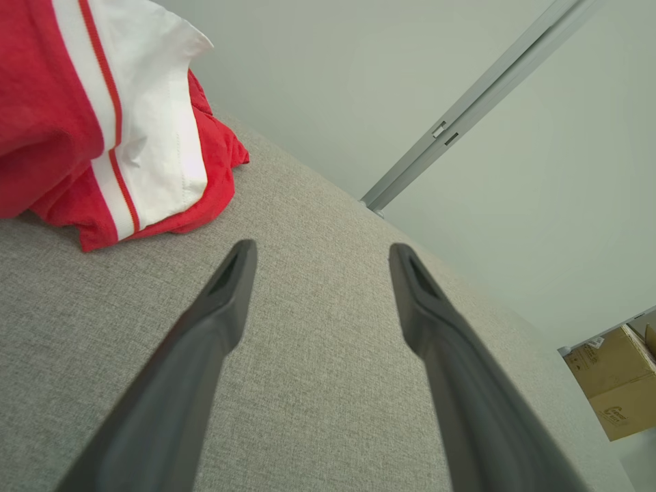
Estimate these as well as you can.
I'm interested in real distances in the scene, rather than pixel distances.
- Euclidean distance the point at (270, 89) to the point at (639, 406): 140.6 cm
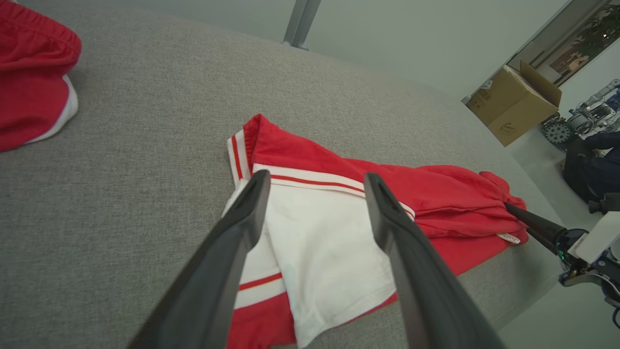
- Euclidean distance the point at (433, 284) to the point at (102, 42): 32.5 cm
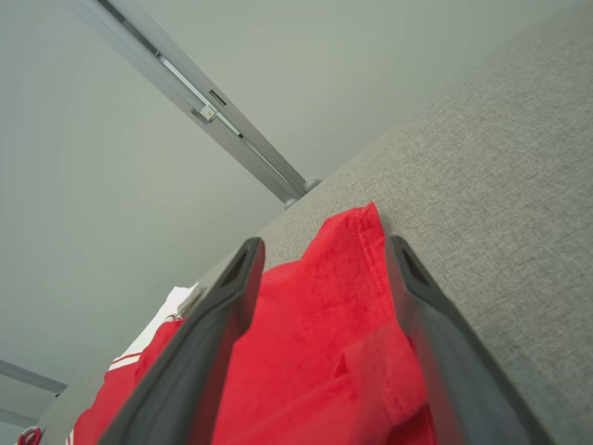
- Euclidean distance the point at (467, 280) to the point at (204, 415): 13.7 cm
